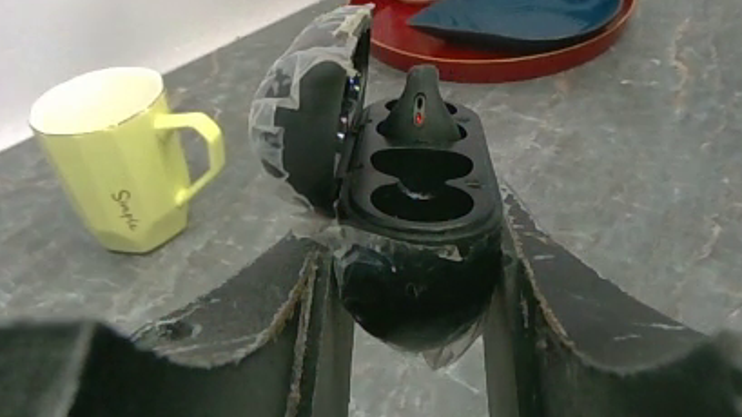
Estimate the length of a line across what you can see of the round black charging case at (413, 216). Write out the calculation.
True size: about 5.0 cm
Edge pixels: (304, 29), (476, 322)
Size in the image = sqrt((476 - 304)^2 + (322 - 29)^2) = 340 px
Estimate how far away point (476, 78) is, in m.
0.647
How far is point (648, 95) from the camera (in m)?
0.613
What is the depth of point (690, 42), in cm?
68.2
